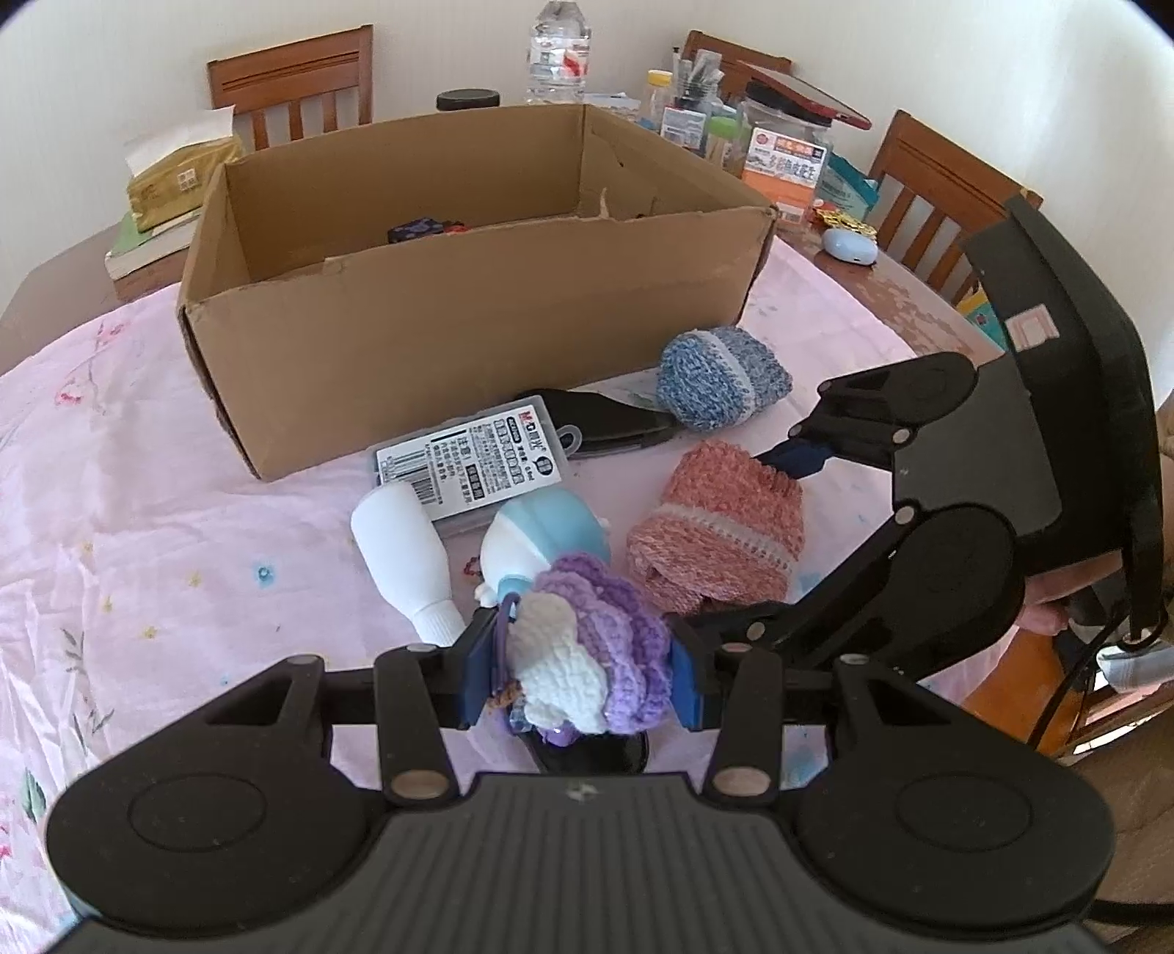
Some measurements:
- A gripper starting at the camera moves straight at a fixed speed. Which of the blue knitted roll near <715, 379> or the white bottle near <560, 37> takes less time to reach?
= the blue knitted roll
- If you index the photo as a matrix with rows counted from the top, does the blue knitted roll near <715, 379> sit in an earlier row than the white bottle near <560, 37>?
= no
